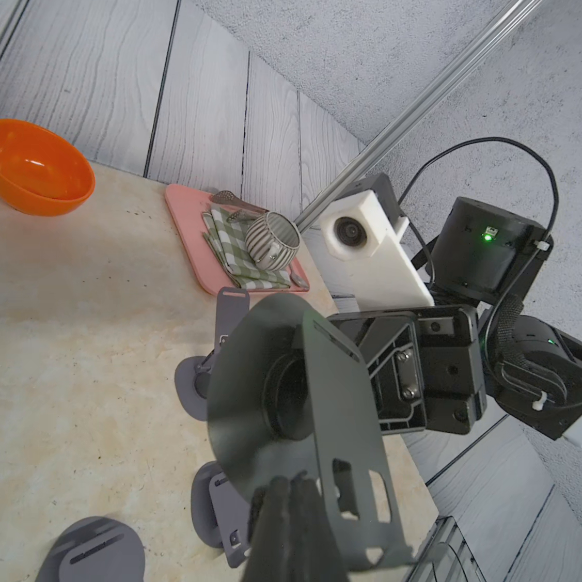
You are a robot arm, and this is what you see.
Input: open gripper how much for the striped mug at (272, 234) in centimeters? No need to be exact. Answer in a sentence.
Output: I'd put it at 10 cm.
